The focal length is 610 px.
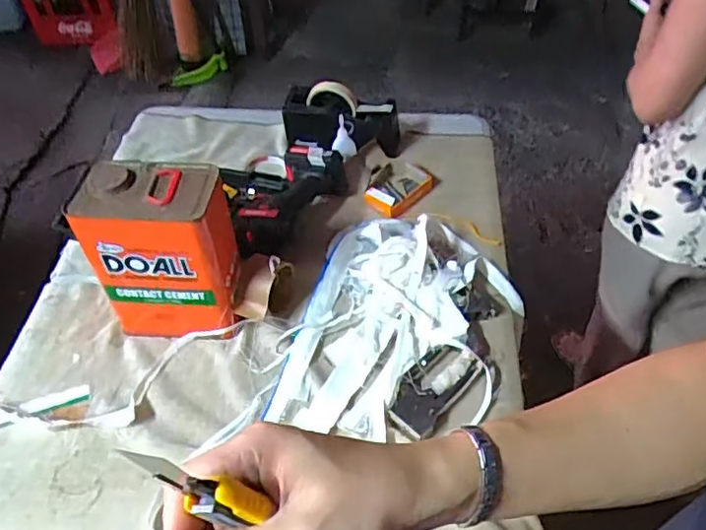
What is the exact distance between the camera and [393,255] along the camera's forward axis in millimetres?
886

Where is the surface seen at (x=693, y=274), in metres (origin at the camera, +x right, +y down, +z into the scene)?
(0.589, 0.016, 1.012)

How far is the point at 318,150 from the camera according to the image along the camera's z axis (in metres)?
1.02

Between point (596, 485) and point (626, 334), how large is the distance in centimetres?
108.2

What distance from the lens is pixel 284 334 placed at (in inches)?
33.70

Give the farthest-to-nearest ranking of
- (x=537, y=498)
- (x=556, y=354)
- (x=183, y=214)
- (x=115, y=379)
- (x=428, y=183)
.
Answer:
(x=556, y=354) → (x=428, y=183) → (x=115, y=379) → (x=183, y=214) → (x=537, y=498)

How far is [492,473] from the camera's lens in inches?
12.30

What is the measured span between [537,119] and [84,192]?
218.5 cm

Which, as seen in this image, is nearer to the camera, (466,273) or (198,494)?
(198,494)

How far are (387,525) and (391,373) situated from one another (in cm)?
51.8

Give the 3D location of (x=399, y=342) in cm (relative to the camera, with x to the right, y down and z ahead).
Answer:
(6.4, 10.5, 82.3)

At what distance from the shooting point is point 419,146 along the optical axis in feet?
3.70

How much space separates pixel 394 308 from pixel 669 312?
2.443 feet

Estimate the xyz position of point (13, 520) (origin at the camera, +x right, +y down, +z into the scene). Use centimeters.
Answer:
(-38.5, 29.1, 71.6)

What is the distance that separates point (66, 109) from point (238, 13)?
0.81 metres

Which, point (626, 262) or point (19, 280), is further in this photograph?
point (19, 280)

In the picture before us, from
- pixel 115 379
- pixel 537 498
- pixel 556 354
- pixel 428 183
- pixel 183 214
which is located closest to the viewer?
pixel 537 498

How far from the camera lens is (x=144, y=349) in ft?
2.80

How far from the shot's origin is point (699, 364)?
1.223ft

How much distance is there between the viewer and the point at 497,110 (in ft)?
8.14

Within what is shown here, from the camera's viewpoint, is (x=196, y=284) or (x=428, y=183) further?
(x=428, y=183)

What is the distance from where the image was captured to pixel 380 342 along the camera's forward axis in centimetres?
82.5

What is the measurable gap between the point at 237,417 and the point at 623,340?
0.95m
